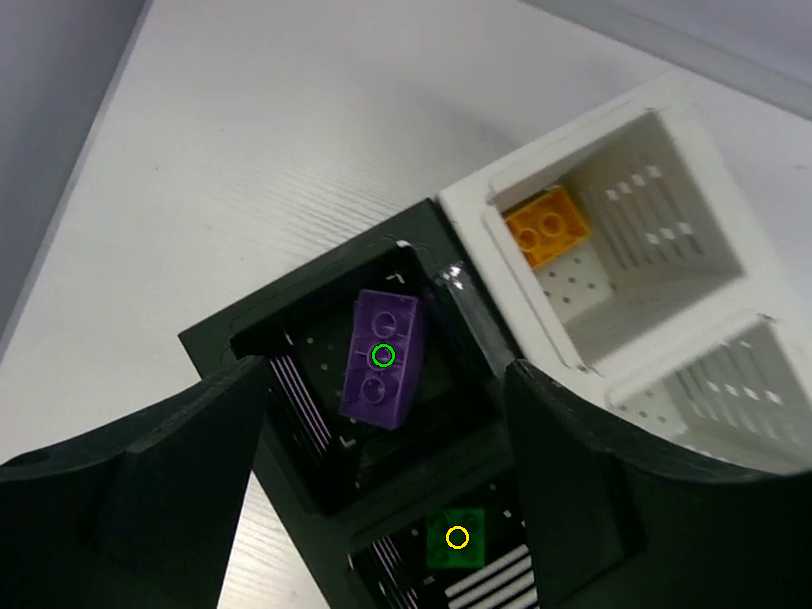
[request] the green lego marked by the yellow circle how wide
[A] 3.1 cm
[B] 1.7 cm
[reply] A
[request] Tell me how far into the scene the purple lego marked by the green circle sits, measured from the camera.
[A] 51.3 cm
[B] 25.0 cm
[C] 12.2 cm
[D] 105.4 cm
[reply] B
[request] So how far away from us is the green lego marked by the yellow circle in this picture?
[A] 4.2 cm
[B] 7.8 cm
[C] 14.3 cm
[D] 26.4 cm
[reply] D
